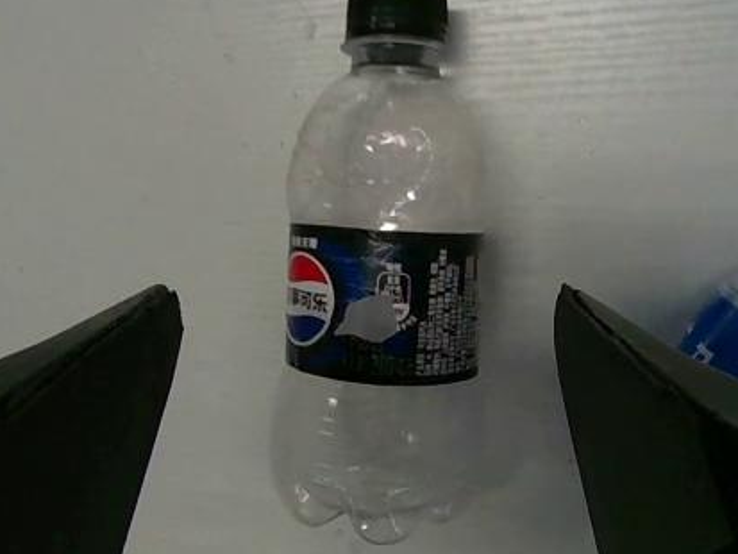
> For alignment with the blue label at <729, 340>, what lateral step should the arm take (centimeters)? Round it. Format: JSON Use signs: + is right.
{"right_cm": 9}
